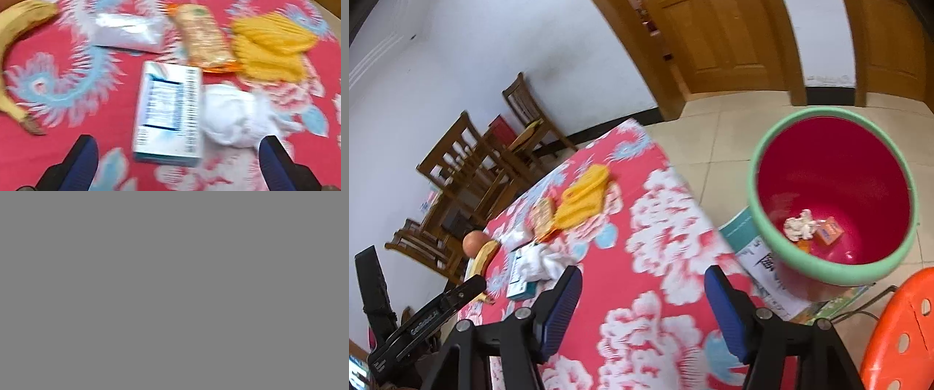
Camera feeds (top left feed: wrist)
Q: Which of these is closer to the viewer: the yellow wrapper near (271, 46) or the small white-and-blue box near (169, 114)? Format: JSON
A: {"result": "small white-and-blue box"}
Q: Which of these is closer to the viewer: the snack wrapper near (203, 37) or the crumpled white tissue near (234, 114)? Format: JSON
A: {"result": "crumpled white tissue"}
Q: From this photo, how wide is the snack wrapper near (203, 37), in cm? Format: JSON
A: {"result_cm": 4.6}
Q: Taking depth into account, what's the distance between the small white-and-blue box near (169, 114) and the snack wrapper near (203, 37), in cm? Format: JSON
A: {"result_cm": 9.8}
